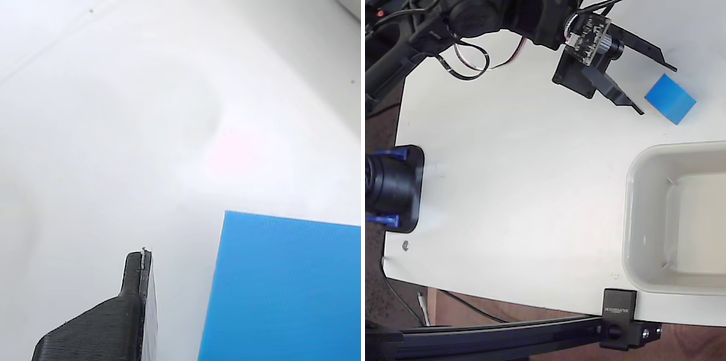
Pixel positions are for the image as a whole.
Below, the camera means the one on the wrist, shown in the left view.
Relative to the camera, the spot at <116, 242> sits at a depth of 7.9 inches.
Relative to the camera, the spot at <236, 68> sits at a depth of 9.0 inches.
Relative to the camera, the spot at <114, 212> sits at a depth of 8.1 inches.
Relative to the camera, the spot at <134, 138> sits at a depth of 8.6 inches.
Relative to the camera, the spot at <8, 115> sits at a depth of 9.2 inches.
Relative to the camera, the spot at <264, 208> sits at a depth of 7.8 inches.
